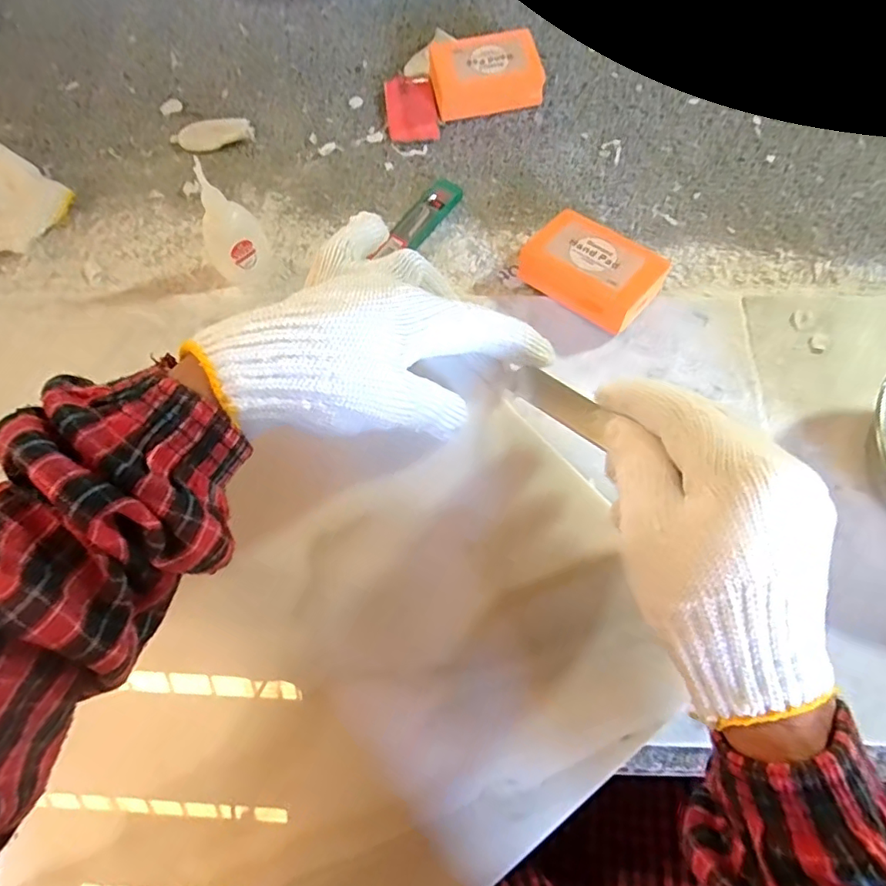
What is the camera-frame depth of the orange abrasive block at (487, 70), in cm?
48.6
